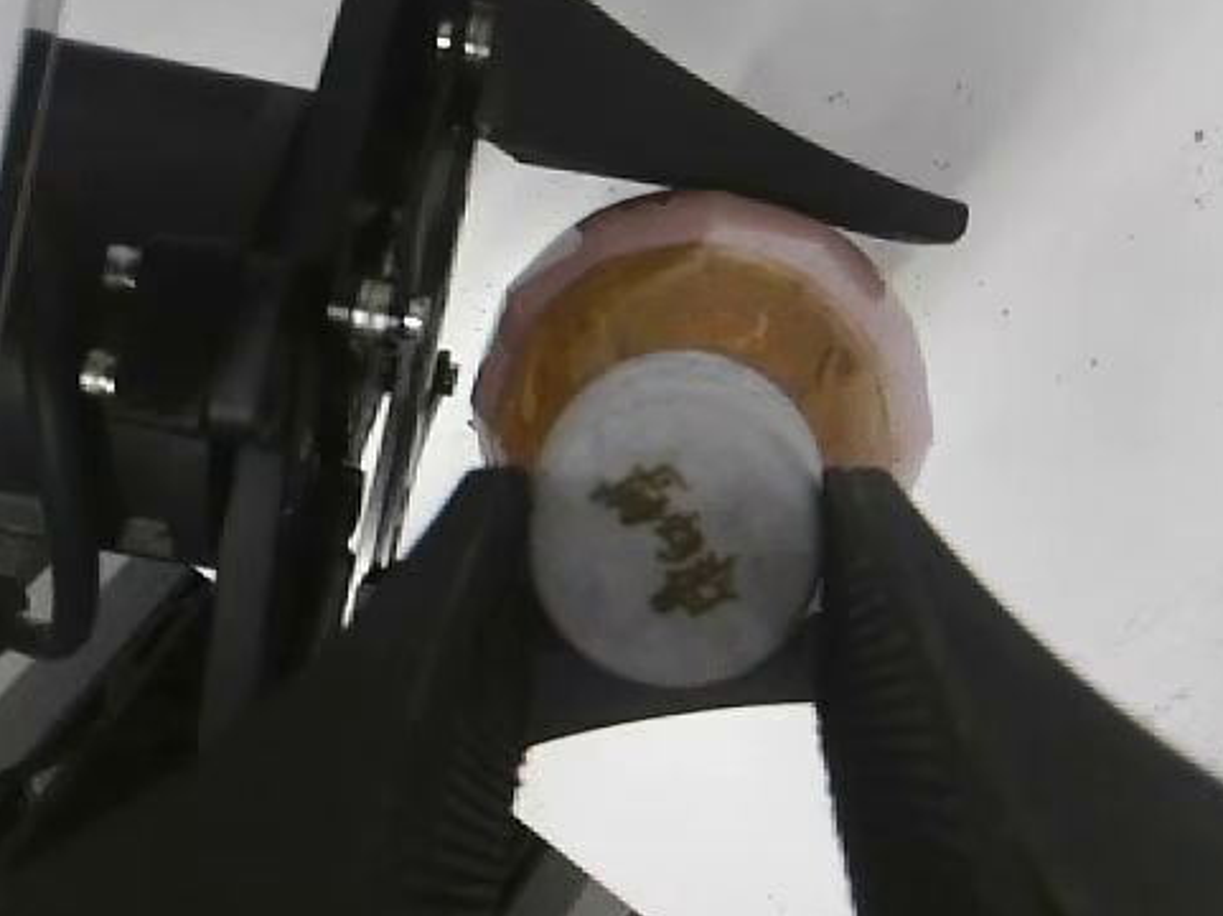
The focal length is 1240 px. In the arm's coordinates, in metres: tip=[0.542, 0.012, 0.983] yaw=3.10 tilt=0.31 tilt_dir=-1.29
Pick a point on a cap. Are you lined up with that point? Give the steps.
Cap: pixel (675, 530)
Going straight down, the gripper lands at: (680, 569)
Error right in the picture ≈ 0.002 m
Error up in the picture ≈ 0.010 m
Picture right, in the arm's axes = (cos(yaw), sin(yaw)) = (cos(3.10), sin(3.10)) = (-0.999, 0.042)
Picture up, in the arm's axes = (-sin(yaw), cos(yaw)) = (-0.042, -0.999)
Move = error right × picture right + error up × picture up = 0.002 × (-0.999, 0.042) + 0.010 × (-0.042, -0.999) = (-0.002, -0.010) m
Goal = tip + move = (0.542, 0.012) + (-0.002, -0.010) = (0.540, 0.002) m
Distance to move = √((-0.002)² + (-0.010)²) = 0.010 m
Lined up (within 0.02 m)? 0.010 < 0.02, so yes
